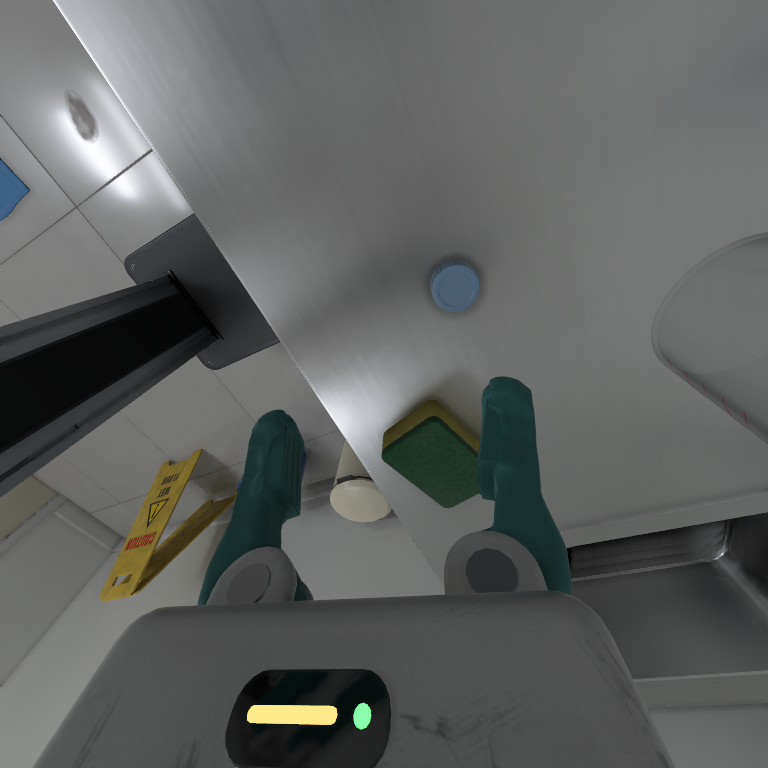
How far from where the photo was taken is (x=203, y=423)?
150.9 centimetres

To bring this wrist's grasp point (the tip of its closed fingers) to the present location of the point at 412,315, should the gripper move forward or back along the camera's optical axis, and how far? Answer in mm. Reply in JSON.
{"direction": "forward", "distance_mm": 106}

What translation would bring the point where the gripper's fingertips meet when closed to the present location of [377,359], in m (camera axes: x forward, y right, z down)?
(0.127, -0.007, -0.033)

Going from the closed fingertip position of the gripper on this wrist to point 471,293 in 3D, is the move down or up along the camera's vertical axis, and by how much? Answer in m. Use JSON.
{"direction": "up", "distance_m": 0.072}

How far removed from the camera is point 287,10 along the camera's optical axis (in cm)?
15.2

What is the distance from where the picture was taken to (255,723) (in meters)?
0.03

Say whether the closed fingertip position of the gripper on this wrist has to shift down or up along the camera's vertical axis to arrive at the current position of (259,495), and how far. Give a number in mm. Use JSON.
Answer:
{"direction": "down", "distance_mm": 20}

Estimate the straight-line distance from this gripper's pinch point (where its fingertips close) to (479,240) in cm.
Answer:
14.6

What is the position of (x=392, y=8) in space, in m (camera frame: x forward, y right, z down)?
(0.149, 0.004, -0.185)

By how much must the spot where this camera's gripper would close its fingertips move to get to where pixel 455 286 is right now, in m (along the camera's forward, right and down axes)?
(0.075, 0.045, -0.076)

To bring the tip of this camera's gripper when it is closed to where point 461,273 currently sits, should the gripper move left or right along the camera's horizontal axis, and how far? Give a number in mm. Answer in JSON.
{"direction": "right", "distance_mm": 48}

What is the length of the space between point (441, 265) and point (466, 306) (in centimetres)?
3.3

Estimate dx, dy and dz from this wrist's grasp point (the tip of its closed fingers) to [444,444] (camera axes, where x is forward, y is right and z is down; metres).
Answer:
(0.128, 0.049, 0.037)

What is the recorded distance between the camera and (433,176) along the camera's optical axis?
18.3 cm

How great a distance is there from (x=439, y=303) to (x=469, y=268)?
0.092ft

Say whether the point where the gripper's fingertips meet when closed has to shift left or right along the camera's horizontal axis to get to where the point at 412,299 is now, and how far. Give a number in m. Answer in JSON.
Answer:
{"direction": "right", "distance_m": 0.020}

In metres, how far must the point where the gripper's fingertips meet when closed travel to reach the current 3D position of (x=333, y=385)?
0.15

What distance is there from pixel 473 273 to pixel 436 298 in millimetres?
27

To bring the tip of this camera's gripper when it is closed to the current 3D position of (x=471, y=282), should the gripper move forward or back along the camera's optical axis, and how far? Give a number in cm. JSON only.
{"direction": "forward", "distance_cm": 7.3}

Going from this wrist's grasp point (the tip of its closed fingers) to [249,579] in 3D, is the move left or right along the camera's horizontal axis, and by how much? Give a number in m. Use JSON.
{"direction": "left", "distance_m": 0.030}
